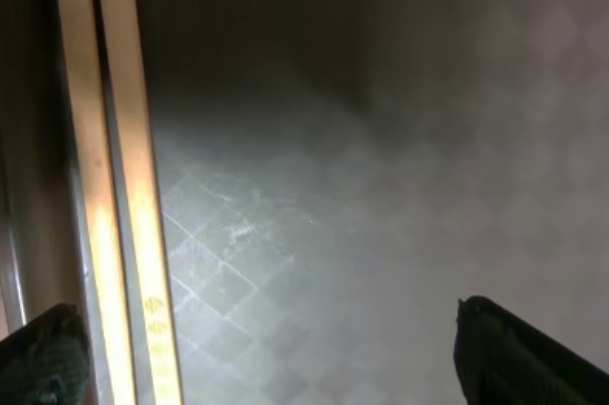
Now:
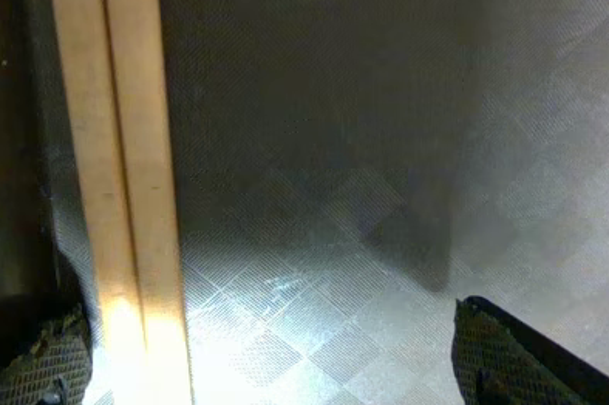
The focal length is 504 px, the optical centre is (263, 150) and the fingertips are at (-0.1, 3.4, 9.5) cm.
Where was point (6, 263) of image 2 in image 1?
[39, 215]
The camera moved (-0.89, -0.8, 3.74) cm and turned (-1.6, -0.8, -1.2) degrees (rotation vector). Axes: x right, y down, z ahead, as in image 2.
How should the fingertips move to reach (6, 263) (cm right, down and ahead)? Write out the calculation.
Same point in image 1: (39, 215)
Lens distortion: small
Without the rotation = (39, 215) rotated by (1.6, 0.8, 1.2) degrees = (47, 196)
Parallax in y = 196 - 263 = -67 px
Pixels from centre = 196 - 150 = 46 px
Depth = (focal length * move down - pixels from centre * move ahead) / parallax = (504 * (-0.8) - 46 * 3.74) / (-67) = (-403.2 - 172.04) / (-67) = -575.24 / (-67) = 8.6 cm
Right of the camera = (x - centre x) * depth / focal length = (6 - 263) * 8.6 / 504 = -4.4 cm
Down from the camera = (y - centre y) * depth / focal length = (263 - 150) * 8.6 / 504 = 1.9 cm
From the fingertips = (right, down, depth) - fingertips = (-4.4, 1.9, 8.6) - (-0.1, 3.4, 9.5) = (-4.3, -1.5, -0.9) cm
Between the fingers? maybe
